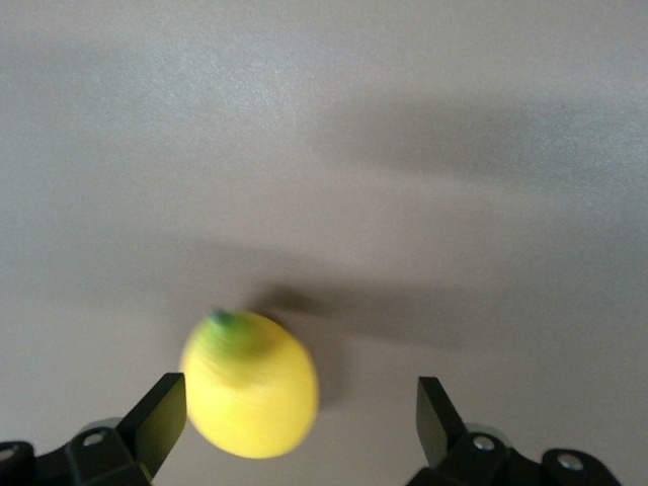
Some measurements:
Determine how far the end effector tips are from the lemon. Answer in inches. 0.9
